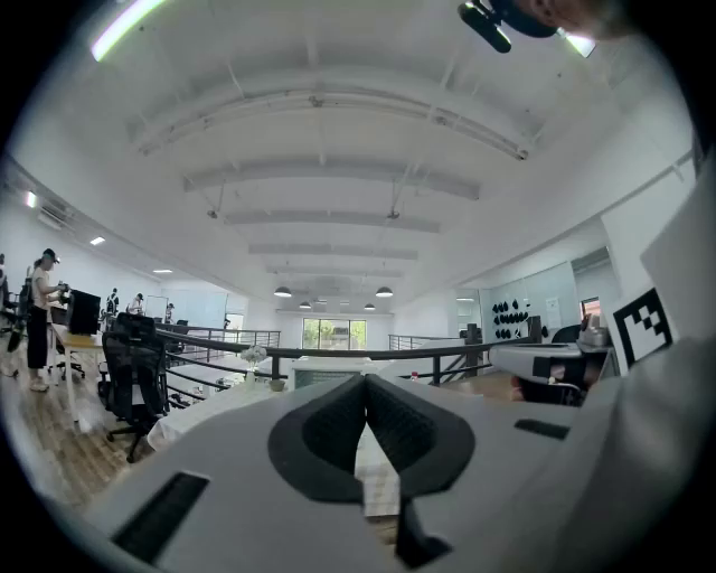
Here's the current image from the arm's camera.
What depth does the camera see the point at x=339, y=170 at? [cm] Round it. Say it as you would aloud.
Two hundred thirty-four centimetres.
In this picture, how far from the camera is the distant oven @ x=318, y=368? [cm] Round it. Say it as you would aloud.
Seventy-two centimetres.
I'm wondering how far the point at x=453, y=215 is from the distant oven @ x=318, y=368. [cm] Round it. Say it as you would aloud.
Four hundred six centimetres.
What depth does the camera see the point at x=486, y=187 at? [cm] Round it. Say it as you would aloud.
Two hundred thirty-three centimetres.
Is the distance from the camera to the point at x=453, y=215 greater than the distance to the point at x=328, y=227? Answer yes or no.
No.
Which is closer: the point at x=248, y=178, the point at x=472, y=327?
The point at x=248, y=178.
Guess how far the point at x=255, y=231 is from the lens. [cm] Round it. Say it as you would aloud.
Four hundred five centimetres.
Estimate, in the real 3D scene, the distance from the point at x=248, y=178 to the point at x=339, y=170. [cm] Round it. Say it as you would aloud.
One hundred fifty-two centimetres.
